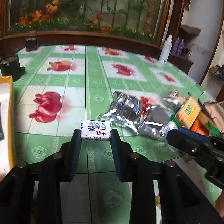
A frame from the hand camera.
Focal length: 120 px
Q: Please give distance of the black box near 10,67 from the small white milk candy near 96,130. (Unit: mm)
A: 268 millimetres.
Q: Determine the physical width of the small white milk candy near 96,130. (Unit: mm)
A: 21 millimetres.
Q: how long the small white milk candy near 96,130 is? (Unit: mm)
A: 31 millimetres.
